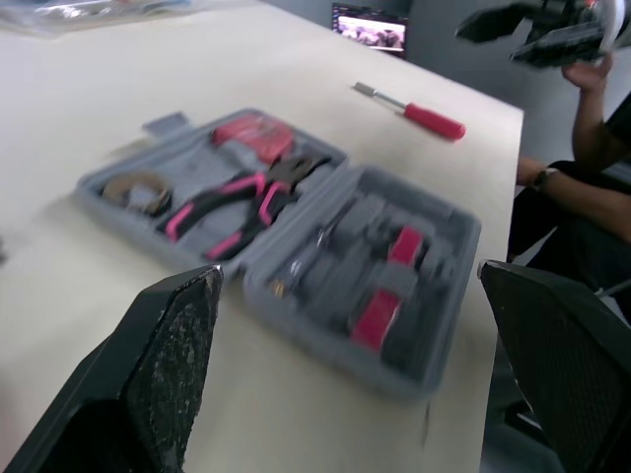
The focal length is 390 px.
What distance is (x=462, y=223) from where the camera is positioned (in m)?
0.324

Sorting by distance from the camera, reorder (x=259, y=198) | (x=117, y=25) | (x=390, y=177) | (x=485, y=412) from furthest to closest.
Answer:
(x=117, y=25) → (x=390, y=177) → (x=259, y=198) → (x=485, y=412)

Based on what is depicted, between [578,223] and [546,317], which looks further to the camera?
[578,223]

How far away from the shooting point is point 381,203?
31.3cm

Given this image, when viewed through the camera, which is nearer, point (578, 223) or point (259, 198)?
point (259, 198)

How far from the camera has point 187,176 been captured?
10.86 inches

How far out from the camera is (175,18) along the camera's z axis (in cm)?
57.0

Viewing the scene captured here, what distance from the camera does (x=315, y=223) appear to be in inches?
10.57

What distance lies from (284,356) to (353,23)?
101.5cm

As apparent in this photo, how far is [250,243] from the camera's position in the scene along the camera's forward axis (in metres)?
0.235

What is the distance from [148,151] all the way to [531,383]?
0.891 feet

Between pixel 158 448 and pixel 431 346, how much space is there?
0.188 meters

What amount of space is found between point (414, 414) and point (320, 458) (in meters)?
0.056

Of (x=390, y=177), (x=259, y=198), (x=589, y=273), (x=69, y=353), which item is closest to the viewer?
(x=69, y=353)

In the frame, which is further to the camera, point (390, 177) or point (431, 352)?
point (390, 177)

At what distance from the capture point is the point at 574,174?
0.914 meters

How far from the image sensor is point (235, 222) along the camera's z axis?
0.822 feet

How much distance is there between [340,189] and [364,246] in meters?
0.059

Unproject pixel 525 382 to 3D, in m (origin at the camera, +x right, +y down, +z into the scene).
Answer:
(0.044, 0.030, 0.082)

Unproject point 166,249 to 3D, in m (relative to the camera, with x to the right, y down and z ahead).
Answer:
(-0.086, 0.005, 0.215)

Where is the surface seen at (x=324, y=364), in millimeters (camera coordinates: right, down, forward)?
(3, 65, 203)

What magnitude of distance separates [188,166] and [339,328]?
16.6 centimetres

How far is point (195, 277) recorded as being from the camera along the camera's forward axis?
86 mm
